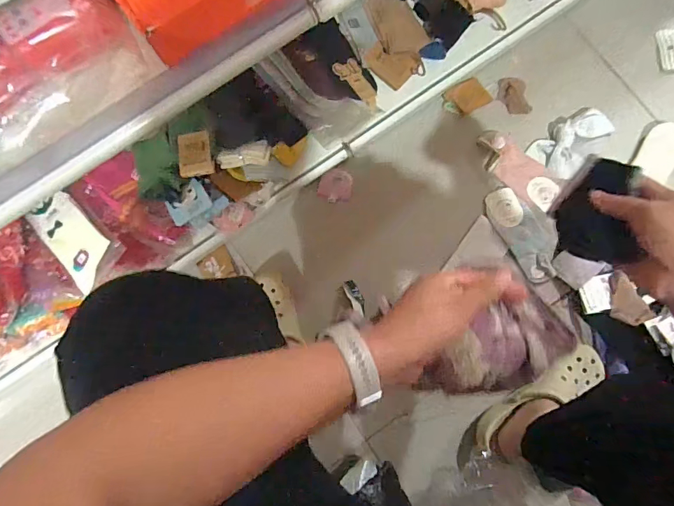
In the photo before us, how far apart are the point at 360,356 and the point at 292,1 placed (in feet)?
1.173

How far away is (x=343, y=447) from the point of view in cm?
76.1

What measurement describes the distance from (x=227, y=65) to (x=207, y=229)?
304mm

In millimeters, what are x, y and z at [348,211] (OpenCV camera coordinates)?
(22, -83, 846)

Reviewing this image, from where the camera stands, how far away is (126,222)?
2.166 ft

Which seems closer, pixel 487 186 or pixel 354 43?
pixel 354 43

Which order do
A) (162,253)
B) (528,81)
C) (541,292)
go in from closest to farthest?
(162,253), (541,292), (528,81)

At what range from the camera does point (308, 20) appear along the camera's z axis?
45.5cm

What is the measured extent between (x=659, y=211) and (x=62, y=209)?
2.454 feet

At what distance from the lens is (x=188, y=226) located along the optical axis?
66.9cm

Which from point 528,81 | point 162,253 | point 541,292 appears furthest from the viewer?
point 528,81

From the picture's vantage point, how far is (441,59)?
72.1 centimetres

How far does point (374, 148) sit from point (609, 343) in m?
0.551

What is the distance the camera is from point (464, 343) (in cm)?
35.2

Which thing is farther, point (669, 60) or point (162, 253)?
point (669, 60)

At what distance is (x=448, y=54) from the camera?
2.397 feet

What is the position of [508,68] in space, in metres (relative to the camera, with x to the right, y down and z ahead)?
(0.357, -0.385, 0.886)

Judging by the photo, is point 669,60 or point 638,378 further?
point 669,60

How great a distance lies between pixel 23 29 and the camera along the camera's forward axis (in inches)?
14.79

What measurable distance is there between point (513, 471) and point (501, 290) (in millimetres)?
512

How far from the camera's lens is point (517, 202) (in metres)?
0.798

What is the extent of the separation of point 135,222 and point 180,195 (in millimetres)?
88

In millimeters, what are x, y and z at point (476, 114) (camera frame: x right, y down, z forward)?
(276, -274, 838)
